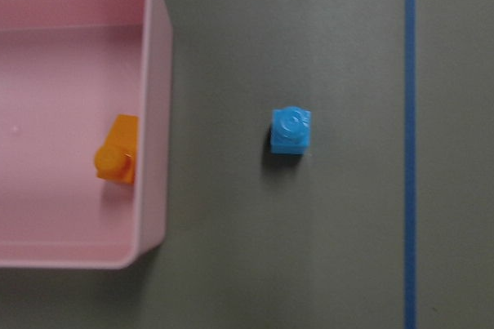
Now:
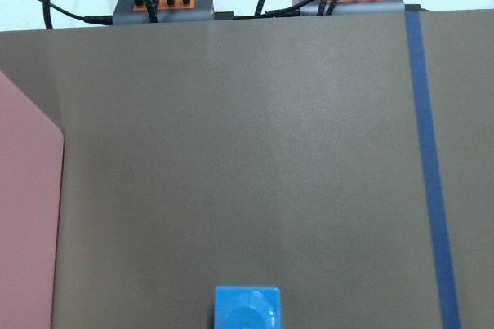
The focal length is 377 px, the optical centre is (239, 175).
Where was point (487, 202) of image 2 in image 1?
[418, 61]
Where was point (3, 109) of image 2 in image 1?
out of view
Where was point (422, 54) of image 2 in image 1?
out of view
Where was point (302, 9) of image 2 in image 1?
out of view
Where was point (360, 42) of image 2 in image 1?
out of view
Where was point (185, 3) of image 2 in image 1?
out of view
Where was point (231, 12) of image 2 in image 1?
out of view
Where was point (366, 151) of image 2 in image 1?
[345, 25]
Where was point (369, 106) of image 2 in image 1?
out of view
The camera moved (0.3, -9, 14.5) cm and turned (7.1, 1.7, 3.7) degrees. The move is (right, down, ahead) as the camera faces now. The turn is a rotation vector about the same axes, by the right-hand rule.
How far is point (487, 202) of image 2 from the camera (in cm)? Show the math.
In image 1: (418, 61)
Lens distortion: small
Without the rotation = (418, 61) rotated by (-7.1, -1.7, -3.7) degrees = (393, 101)
Disparity in y = 101 - 202 = -101 px
Pixels from centre = 101 - 175 = -74 px
Depth = (focal length · move down - pixels from centre · move ahead) / disparity = (377 · (-9) - (-74) · 14.5) / (-101) = (-3393 - (-1073)) / (-101) = -2320 / (-101) = 23.0 cm
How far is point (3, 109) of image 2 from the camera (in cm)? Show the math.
In image 1: out of view, so can't triangulate
Depth ≈ 17.7 cm
